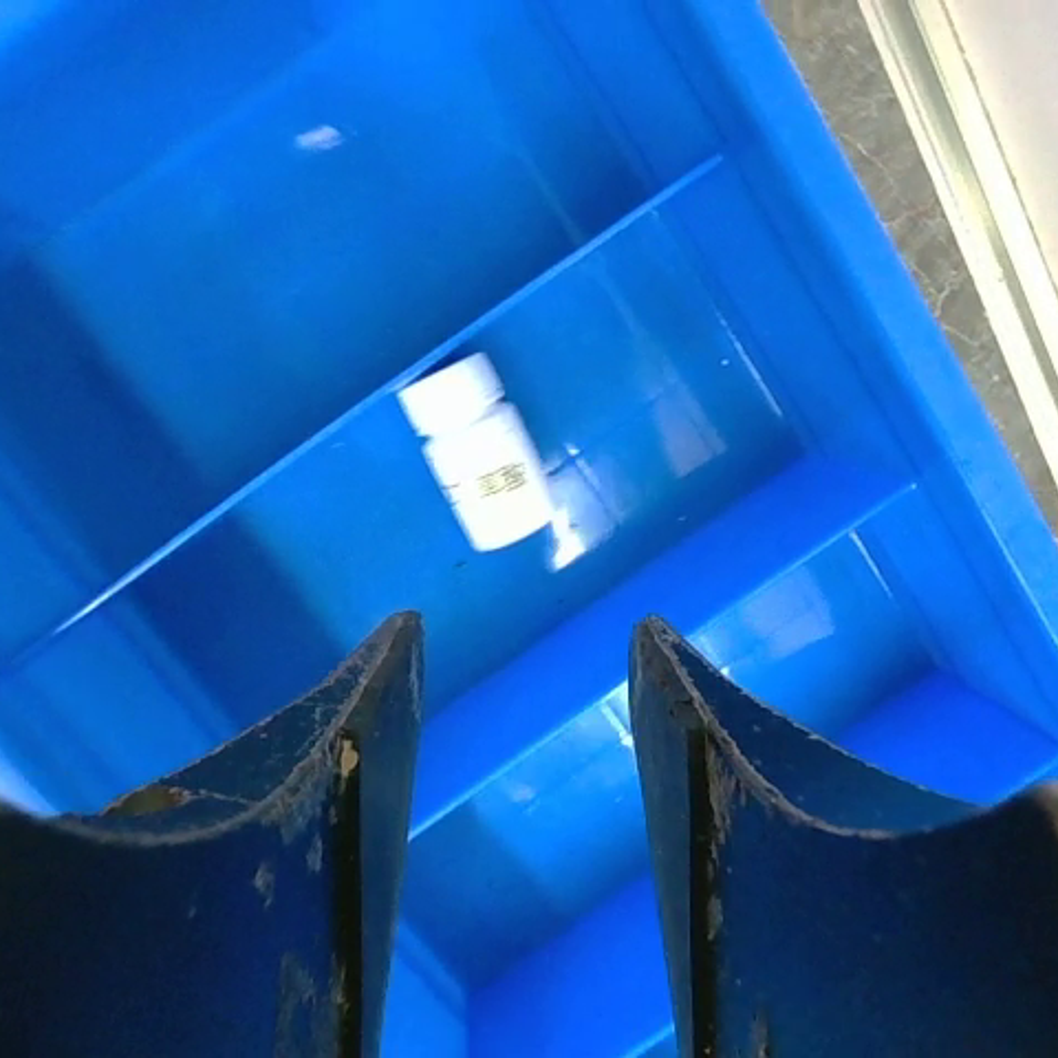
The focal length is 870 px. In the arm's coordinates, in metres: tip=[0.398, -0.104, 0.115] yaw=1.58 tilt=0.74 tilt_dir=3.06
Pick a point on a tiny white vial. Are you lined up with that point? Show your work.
Tiny white vial: pixel (479, 450)
Where the gripper would land if lowered vertically: (499, 559)
Error right in the image ~ -0.006 m
Error up in the image ~ 0.028 m
Image right, in the arm's axes = (cos(yaw), sin(yaw)) = (cos(1.58), sin(1.58)) = (-0.009, 1.000)
Image up, in the arm's axes = (-sin(yaw), cos(yaw)) = (-1.000, -0.009)
Move = error right * image right + error up * image up = -0.006 * (-0.009, 1.000) + 0.028 * (-1.000, -0.009) = (-0.028, -0.006) m
Goal = tip + move = (0.398, -0.104) + (-0.028, -0.006) = (0.370, -0.110) m
Distance to move = sqrt((-0.028)**2 + (-0.006)**2) = 0.029 m
Lined up (within 0.02 m)? 0.029 >= 0.02, so no
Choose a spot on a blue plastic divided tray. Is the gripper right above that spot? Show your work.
Blue plastic divided tray: pixel (155, 243)
Where the gripper would land if lowered vertically: (499, 559)
Error right in the image ~ -0.086 m
Error up in the image ~ 0.081 m
Image right, in the arm's axes = (cos(yaw), sin(yaw)) = (cos(1.58), sin(1.58)) = (-0.009, 1.000)
Image up, in the arm's axes = (-sin(yaw), cos(yaw)) = (-1.000, -0.009)
Move = error right * image right + error up * image up = -0.086 * (-0.009, 1.000) + 0.081 * (-1.000, -0.009) = (-0.080, -0.087) m
Goal = tip + move = (0.398, -0.104) + (-0.080, -0.087) = (0.318, -0.191) m
Distance to move = sqrt((-0.080)**2 + (-0.087)**2) = 0.118 m
Lined up (within 0.02 m)? 0.118 >= 0.02, so no
